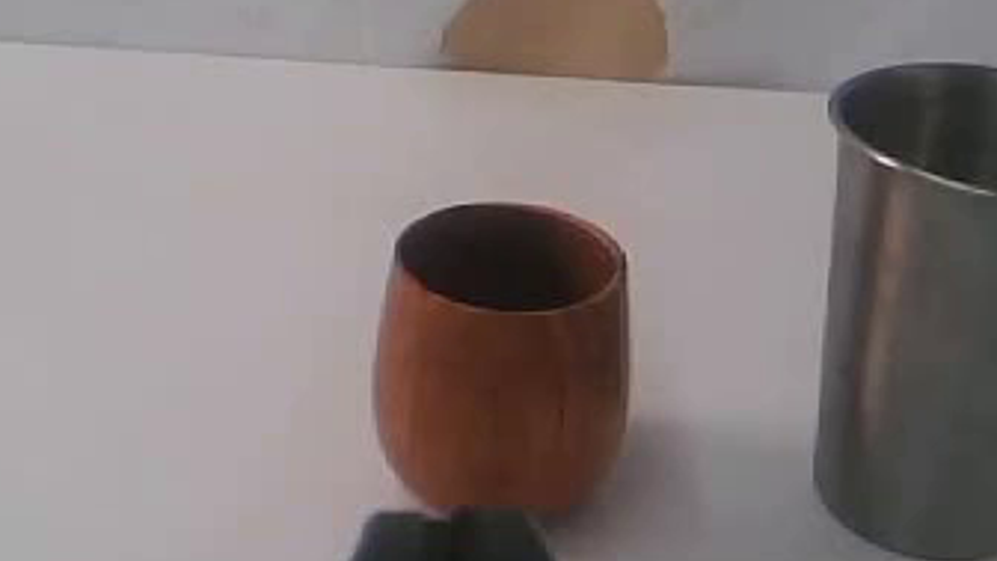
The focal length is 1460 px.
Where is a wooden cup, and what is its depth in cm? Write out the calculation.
Pixel: (502, 366)
Edges: (379, 349), (627, 368)
Apparent span = sqrt((627 - 379)**2 + (368 - 349)**2) = 249 px
Real span ~ 6.8 cm
Depth = focal length * real span / apparent span = 1460 * 6.8 / 249 = 39.9 cm
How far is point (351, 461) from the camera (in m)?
0.438
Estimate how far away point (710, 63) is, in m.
0.712
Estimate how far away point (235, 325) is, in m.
0.504
